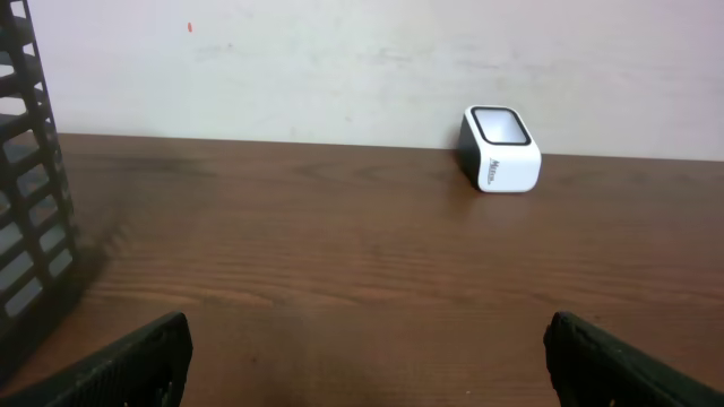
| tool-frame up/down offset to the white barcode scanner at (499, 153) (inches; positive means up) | -3.1 |
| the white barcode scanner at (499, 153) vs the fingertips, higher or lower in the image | higher |
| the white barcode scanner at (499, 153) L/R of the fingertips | right |
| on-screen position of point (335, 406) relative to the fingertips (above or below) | below |
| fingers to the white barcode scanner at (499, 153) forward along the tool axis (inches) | 15.4 |
